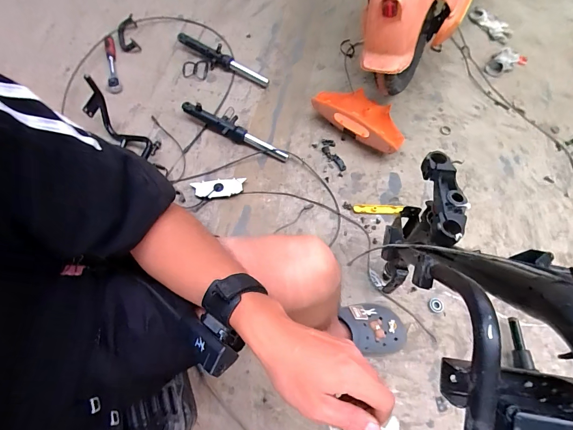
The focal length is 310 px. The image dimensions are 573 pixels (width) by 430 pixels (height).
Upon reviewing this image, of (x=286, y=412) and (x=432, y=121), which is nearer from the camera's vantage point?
(x=286, y=412)

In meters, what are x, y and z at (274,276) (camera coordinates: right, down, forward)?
(-0.013, 0.070, 0.355)

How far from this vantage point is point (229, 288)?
300mm

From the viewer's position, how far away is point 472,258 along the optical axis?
0.43m

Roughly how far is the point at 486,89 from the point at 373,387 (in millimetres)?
1168

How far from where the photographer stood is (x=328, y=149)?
0.93m

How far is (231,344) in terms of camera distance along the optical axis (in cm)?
32.6

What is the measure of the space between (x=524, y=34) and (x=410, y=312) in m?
1.15

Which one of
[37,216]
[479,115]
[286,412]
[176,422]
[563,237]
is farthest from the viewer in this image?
[479,115]

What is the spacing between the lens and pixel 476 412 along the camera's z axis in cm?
23.2

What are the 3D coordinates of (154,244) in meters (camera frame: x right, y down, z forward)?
(-0.143, 0.031, 0.340)

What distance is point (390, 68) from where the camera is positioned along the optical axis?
78.8 cm

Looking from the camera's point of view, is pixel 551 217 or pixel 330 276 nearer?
pixel 330 276

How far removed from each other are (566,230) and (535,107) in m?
0.42

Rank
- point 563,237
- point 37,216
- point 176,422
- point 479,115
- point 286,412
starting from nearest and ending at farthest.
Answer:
point 37,216, point 176,422, point 286,412, point 563,237, point 479,115

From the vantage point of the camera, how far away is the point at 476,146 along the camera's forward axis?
99.2 centimetres

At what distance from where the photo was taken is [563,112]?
1032 mm

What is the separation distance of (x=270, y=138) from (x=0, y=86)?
73.7 centimetres

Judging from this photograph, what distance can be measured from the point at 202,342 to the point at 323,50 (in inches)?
38.54

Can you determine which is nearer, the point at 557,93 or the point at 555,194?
the point at 555,194

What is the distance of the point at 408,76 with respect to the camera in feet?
3.36

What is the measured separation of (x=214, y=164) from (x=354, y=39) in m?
0.66

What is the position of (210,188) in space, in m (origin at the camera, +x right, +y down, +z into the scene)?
(-0.209, -0.073, 0.858)
